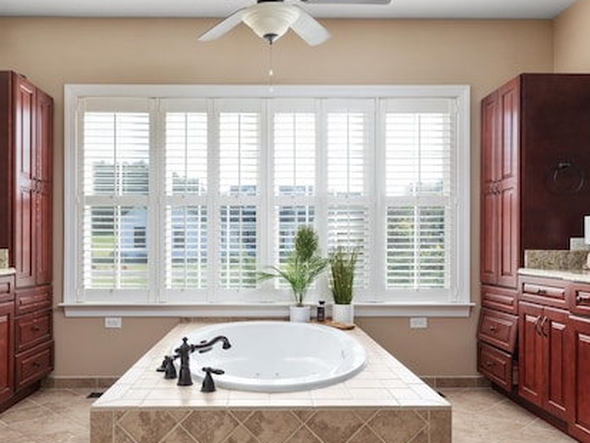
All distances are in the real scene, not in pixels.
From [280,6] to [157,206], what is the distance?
6.50 ft

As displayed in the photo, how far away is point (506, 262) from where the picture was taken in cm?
376

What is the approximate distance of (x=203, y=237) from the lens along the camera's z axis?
13.2 ft

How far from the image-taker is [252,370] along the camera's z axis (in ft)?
11.0

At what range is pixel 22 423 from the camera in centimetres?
307

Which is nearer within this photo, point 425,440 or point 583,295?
point 425,440

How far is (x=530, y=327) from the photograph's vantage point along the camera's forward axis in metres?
3.41

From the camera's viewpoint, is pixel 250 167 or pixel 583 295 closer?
pixel 583 295

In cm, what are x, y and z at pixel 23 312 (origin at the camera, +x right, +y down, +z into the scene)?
(-192, 64, 341)

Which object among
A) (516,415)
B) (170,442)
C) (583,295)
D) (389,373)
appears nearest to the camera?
(170,442)

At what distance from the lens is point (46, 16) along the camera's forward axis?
3944mm

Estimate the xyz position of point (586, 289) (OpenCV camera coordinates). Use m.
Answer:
(1.59, 0.38, 2.88)

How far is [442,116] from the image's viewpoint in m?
4.17

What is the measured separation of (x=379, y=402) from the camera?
1.97 m

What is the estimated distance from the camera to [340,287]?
3828 millimetres

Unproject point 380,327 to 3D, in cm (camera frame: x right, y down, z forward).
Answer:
(68, 85, 406)

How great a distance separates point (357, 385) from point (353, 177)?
220 cm

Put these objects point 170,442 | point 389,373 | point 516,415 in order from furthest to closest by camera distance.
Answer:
point 516,415, point 389,373, point 170,442

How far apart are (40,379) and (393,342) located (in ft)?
9.12

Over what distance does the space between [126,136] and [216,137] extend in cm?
72

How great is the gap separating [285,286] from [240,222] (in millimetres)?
627

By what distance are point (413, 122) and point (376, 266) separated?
120 centimetres

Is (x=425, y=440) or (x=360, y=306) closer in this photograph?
(x=425, y=440)
